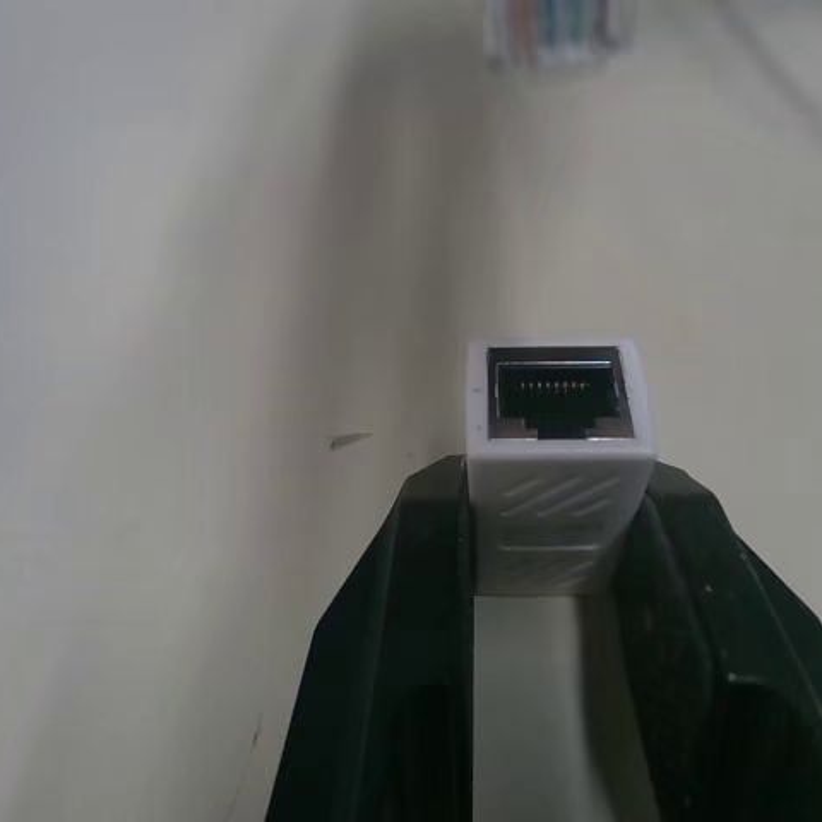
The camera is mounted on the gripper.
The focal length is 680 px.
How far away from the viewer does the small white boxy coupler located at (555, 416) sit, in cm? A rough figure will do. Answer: Roughly 8 cm.
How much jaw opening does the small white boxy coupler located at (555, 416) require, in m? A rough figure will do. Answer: Roughly 0.02 m.
